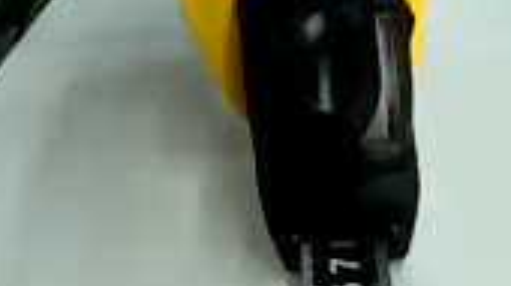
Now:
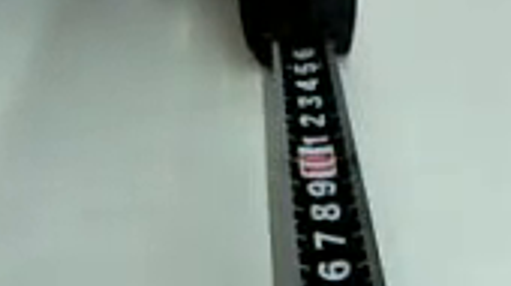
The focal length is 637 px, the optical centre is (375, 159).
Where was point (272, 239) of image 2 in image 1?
out of view
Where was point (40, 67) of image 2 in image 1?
[20, 231]
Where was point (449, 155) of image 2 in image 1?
out of view
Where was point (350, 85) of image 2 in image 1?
out of view
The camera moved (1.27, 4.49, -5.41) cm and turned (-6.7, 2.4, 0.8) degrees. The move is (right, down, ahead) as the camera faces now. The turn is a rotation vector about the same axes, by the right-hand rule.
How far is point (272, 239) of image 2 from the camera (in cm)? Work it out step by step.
Match in image 1: out of view, so can't triangulate
Estimated depth ≈ 18.3 cm
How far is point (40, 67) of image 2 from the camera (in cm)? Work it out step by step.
Match in image 1: (20, 231)
Lens distortion: too large to triangulate
Estimated depth ≈ 25.4 cm
